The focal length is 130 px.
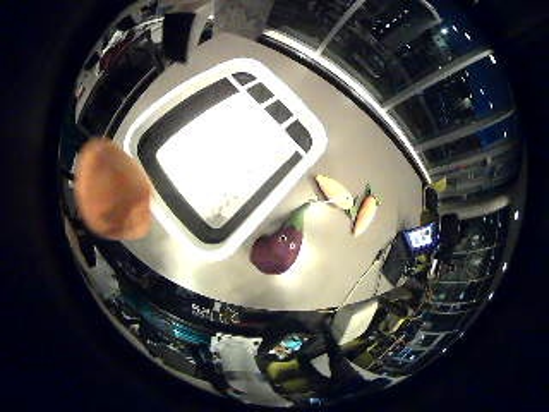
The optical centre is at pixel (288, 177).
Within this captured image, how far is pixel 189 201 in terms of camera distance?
0.249m

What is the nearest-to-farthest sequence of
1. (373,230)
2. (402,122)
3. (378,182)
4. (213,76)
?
(213,76)
(373,230)
(378,182)
(402,122)

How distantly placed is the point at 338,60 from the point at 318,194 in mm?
2016

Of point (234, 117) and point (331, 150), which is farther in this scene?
point (331, 150)

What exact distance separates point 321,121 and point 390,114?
2065mm

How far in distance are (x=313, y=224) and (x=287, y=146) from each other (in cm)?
24.5

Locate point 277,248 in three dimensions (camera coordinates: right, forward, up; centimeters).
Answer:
(-3.3, 25.5, -16.7)

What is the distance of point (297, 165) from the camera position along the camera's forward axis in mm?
261

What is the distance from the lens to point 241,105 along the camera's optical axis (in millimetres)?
335

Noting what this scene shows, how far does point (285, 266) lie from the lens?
0.243 m

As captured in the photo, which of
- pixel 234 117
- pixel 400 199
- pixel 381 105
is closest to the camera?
pixel 234 117

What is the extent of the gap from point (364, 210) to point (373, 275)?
1.244 feet

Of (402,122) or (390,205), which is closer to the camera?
(390,205)

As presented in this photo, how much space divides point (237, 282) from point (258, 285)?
0.191ft

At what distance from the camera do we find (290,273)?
318 mm

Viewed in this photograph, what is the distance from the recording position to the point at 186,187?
0.826 feet

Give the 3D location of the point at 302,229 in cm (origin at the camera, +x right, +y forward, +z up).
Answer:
(2.8, 31.5, -14.8)

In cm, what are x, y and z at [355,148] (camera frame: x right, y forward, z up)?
(27.8, 52.3, 10.0)

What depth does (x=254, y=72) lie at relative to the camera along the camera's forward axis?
0.278 metres

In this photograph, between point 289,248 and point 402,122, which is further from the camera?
point 402,122

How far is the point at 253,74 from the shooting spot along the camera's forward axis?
279 millimetres

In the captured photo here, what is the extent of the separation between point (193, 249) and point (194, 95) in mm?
323

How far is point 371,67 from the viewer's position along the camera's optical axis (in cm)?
190.2
